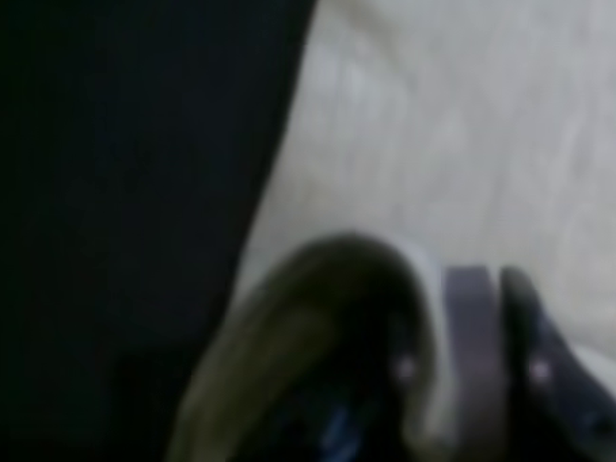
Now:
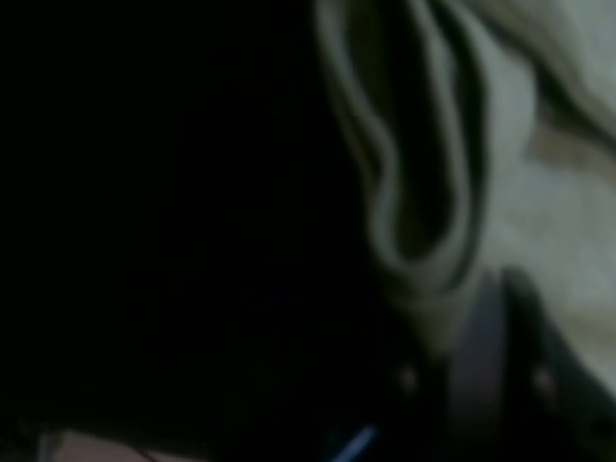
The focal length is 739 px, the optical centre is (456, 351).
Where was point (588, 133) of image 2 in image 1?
out of view
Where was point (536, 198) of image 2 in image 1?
out of view
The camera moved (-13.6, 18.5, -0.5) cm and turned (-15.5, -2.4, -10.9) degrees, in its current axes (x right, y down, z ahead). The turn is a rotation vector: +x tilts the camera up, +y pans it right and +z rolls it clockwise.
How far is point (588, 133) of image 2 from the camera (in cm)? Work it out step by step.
Match in image 1: out of view, so can't triangulate
Depth: about 13.5 cm
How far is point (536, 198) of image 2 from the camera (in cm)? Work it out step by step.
Match in image 1: out of view, so can't triangulate
Depth: about 13.4 cm
